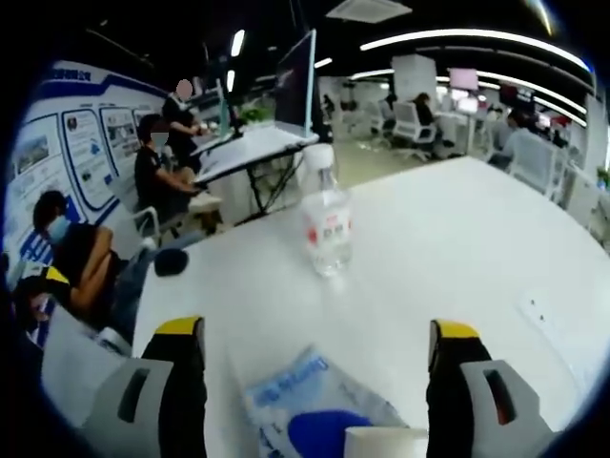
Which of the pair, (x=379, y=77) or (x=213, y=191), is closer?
(x=213, y=191)

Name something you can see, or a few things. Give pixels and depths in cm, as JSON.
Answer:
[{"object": "bottle", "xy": [327, 234], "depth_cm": 22.9}, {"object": "packet", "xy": [305, 386], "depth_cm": 15.9}, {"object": "monitor", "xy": [295, 81], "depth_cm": 36.9}]

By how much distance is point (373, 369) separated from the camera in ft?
0.567

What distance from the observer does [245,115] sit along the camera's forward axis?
2236 millimetres

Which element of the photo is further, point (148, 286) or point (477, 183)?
point (477, 183)

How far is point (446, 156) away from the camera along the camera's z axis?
2.532 metres

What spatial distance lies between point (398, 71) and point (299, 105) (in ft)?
14.581

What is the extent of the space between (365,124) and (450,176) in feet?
12.356

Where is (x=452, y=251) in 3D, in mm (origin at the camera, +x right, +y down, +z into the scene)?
(231, 32, 283)

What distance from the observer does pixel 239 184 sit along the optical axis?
5.058 feet

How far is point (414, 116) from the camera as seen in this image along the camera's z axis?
7.100 ft

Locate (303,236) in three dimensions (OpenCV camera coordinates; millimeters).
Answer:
(-21, 7, 373)

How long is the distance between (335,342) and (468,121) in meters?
3.617

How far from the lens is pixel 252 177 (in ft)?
4.705

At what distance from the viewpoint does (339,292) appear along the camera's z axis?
26.4 cm

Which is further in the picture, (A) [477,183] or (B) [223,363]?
(A) [477,183]

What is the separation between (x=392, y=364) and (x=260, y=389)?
0.143 metres

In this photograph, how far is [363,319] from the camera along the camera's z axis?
22.6 centimetres
